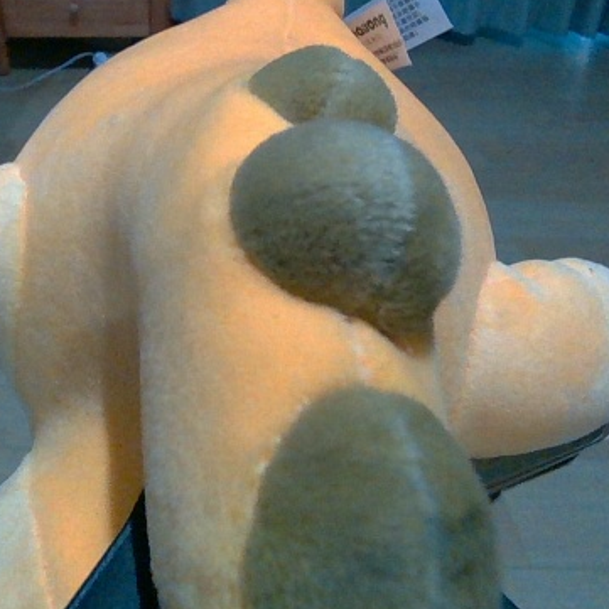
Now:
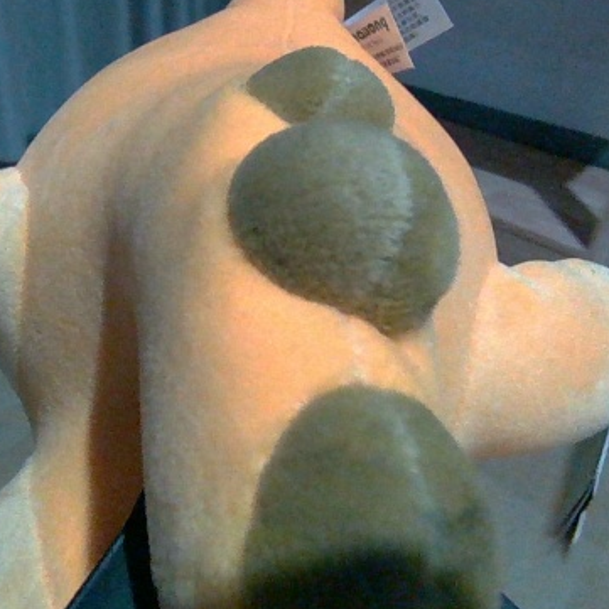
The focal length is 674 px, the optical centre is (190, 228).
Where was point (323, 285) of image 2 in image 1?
moved
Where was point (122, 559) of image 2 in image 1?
on the gripper
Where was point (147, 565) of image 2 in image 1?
on the gripper
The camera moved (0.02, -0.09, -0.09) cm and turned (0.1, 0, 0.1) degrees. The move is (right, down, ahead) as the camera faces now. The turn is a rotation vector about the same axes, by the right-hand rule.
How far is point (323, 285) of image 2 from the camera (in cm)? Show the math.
Match in image 1: it moved, so can't triangulate
Depth by eye: about 6.4 cm
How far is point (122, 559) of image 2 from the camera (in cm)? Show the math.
Match in image 1: it moves with the camera, so can't triangulate
Depth by eye: about 6.9 cm
